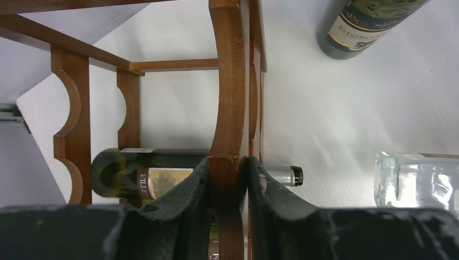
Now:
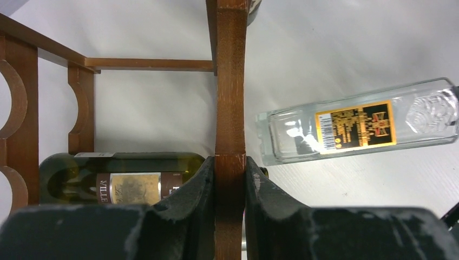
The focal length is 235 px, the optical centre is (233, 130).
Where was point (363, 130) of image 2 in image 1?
out of view
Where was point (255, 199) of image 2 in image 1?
on the gripper
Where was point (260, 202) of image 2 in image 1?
on the gripper
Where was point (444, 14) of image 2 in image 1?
out of view
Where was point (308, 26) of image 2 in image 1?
[426, 65]
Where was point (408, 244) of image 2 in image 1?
on the gripper
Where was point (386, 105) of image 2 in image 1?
out of view
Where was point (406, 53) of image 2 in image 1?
out of view
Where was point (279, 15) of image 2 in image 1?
[392, 49]
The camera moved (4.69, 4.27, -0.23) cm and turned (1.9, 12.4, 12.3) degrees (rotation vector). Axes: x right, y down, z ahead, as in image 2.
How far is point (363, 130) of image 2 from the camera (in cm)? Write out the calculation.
Same point in image 1: out of view, so can't triangulate
Depth: about 23.4 cm
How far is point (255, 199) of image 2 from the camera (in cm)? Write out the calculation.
Same point in image 1: it moves with the camera, so can't triangulate
Depth: about 8.1 cm
